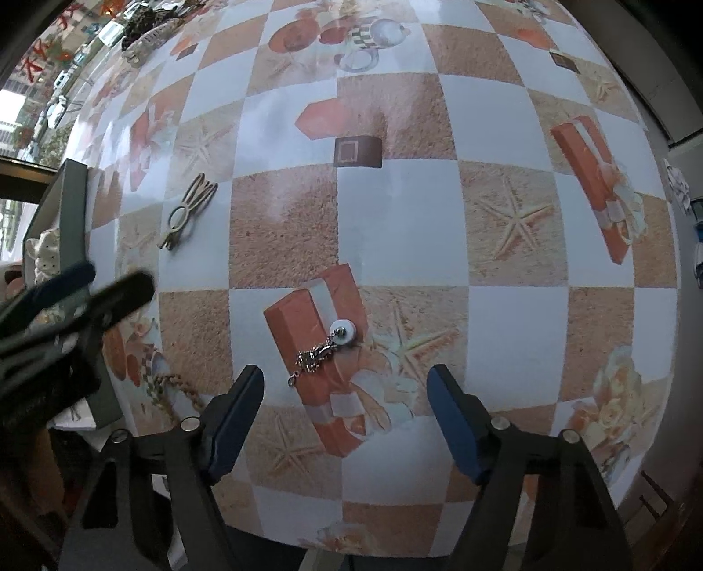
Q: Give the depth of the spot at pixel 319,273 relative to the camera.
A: Approx. 13.4 cm
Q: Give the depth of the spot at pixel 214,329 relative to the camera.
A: Approx. 14.7 cm
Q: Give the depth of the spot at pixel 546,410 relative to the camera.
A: Approx. 11.3 cm
